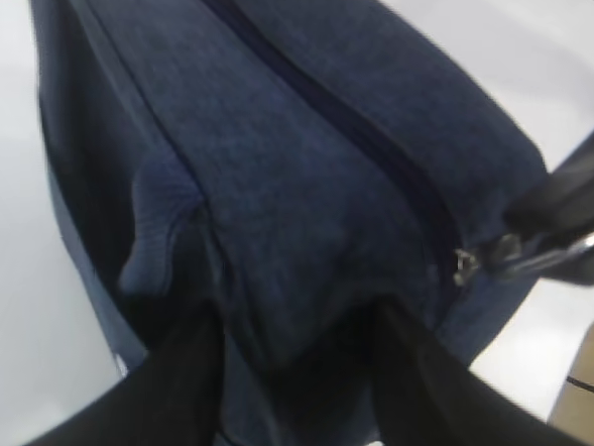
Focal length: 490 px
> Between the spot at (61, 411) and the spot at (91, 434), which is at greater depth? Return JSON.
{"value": "spot at (61, 411)"}
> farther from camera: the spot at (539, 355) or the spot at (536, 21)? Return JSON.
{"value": "spot at (536, 21)"}
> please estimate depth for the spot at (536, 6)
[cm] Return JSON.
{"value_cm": 59.6}
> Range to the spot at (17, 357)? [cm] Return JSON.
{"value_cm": 27.8}
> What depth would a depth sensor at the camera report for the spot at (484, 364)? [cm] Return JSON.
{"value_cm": 33.9}
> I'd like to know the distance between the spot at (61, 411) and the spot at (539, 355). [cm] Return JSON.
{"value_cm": 30.4}
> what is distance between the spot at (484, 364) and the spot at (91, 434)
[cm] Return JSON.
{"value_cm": 31.7}
